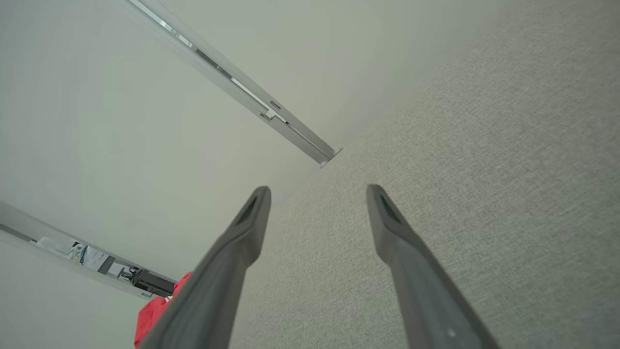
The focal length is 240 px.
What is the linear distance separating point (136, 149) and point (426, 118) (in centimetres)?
90.0

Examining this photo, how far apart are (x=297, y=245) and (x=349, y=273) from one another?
12.8 centimetres

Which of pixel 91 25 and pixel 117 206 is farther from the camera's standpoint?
pixel 117 206

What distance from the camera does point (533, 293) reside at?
0.14 metres

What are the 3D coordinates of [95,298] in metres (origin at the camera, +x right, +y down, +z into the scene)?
(-0.745, 0.434, 0.798)

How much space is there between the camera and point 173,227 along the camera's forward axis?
39.43 inches

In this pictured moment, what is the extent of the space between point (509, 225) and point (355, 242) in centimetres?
14.4

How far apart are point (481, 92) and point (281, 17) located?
53.4cm

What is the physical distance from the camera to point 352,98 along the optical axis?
0.71 meters

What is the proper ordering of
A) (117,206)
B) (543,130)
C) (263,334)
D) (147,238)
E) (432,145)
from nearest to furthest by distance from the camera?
(543,130)
(432,145)
(263,334)
(117,206)
(147,238)

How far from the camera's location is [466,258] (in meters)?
0.17

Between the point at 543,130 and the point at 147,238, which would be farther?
the point at 147,238

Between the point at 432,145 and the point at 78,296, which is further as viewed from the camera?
the point at 78,296

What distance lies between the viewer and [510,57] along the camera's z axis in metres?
0.25

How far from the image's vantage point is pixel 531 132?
18.7 cm

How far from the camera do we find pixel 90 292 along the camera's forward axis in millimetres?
800

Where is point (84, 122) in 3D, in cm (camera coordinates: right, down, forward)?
(-74.0, -16.9, 75.7)

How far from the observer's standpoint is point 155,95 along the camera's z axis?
714mm

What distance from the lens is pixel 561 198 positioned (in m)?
0.15

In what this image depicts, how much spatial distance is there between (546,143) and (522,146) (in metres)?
0.01

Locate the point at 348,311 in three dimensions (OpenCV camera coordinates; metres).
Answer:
(0.037, 0.131, 0.226)

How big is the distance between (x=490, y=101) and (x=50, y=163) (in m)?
1.28

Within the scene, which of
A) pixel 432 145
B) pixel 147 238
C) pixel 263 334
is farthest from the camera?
pixel 147 238
